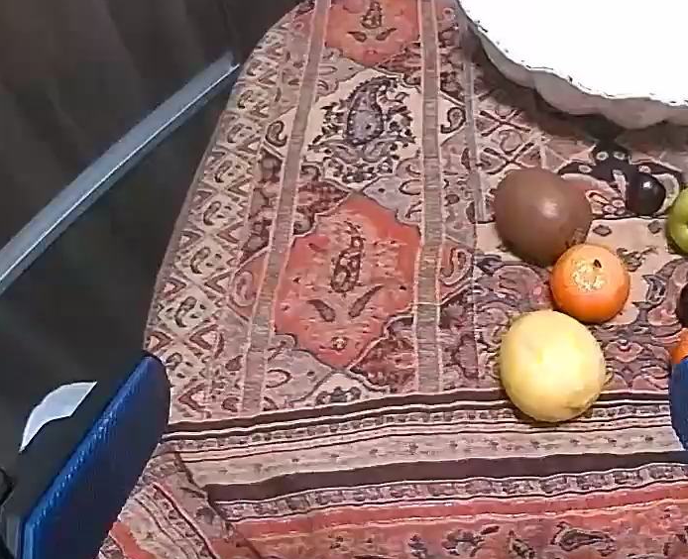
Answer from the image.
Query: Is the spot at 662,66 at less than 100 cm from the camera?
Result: yep
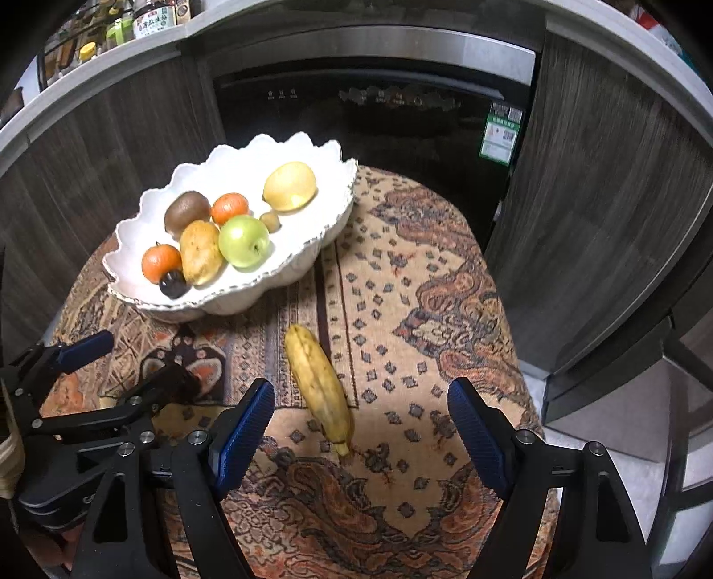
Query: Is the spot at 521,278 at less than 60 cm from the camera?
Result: yep
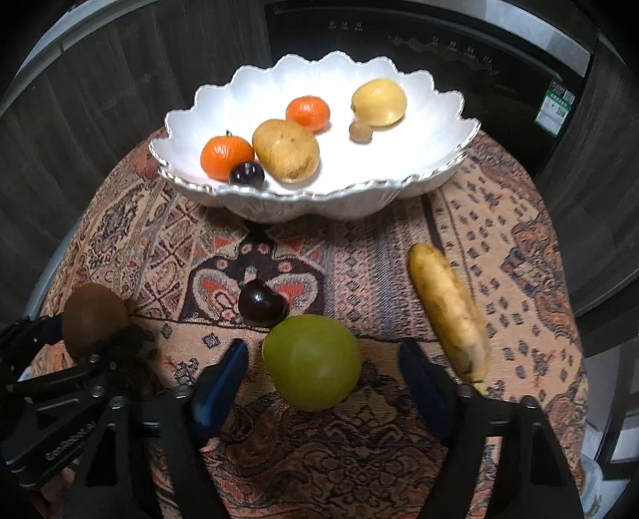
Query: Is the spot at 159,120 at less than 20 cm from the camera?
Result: nope
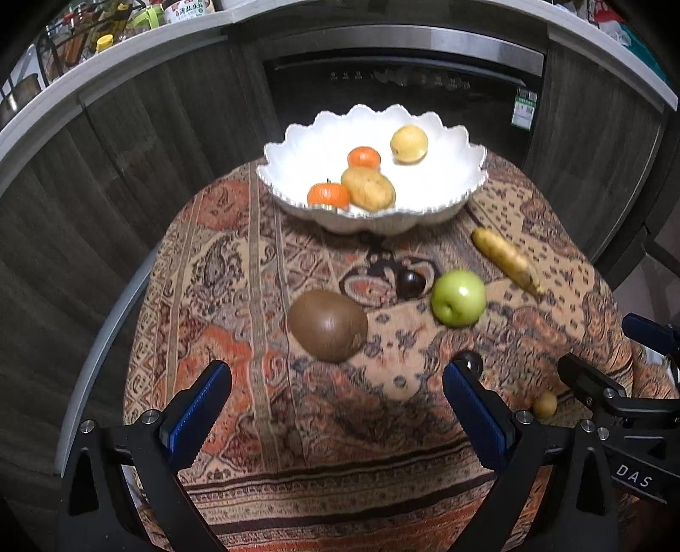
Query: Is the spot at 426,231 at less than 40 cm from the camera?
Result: yep
